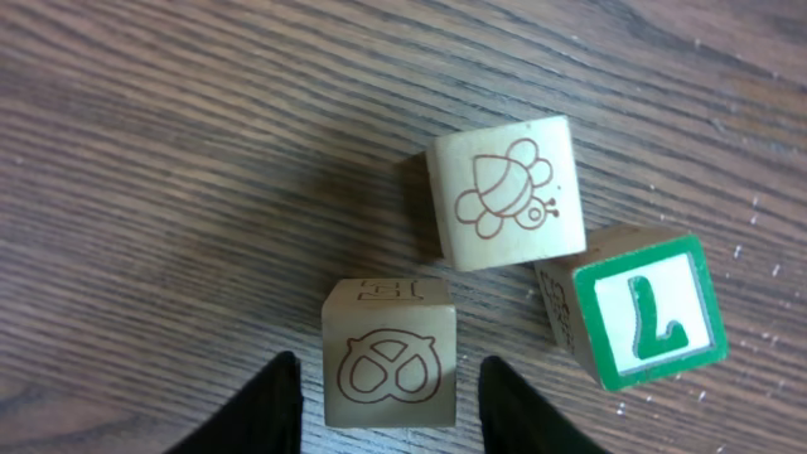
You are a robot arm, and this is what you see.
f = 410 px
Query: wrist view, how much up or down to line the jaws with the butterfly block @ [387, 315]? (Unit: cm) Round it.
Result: 2 up
